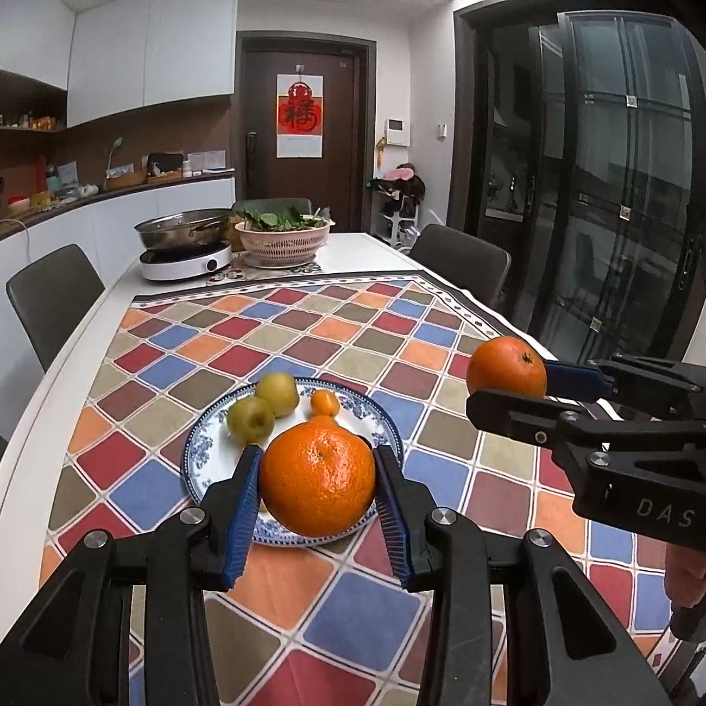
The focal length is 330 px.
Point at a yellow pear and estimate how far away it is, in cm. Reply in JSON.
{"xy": [278, 393], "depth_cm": 35.2}
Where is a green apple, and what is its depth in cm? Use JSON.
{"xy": [250, 418], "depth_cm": 31.6}
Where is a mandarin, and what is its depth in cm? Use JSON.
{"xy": [317, 480], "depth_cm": 9.4}
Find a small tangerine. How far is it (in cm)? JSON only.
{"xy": [323, 405], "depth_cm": 35.6}
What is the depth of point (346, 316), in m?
0.593
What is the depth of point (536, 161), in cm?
112.6
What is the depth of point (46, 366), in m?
0.599
